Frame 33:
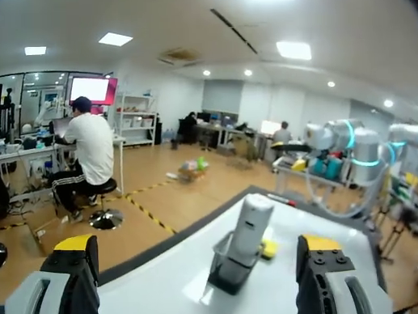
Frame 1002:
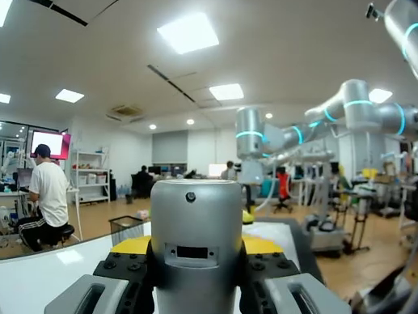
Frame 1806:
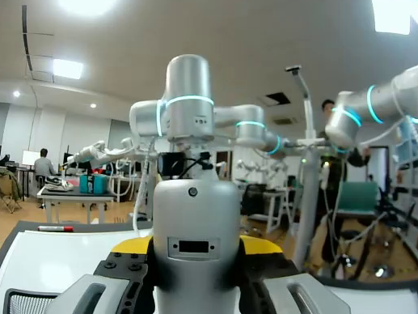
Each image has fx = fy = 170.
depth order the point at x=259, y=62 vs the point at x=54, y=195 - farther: point at x=259, y=62
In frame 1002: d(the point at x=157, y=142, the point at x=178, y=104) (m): 2.56
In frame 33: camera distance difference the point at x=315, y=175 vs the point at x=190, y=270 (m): 1.03
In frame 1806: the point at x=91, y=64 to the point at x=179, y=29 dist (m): 1.68
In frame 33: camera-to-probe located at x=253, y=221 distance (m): 0.23
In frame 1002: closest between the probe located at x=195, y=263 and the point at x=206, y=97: probe located at x=195, y=263
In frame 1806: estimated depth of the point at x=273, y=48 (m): 1.79
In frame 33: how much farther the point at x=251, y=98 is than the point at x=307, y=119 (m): 0.89
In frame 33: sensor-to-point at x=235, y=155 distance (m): 4.61
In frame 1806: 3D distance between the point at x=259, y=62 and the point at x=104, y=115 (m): 4.21
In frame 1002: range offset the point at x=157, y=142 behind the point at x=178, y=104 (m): 2.14
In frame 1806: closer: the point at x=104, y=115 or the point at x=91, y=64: point at x=91, y=64
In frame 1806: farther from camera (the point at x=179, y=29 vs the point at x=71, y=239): point at x=179, y=29
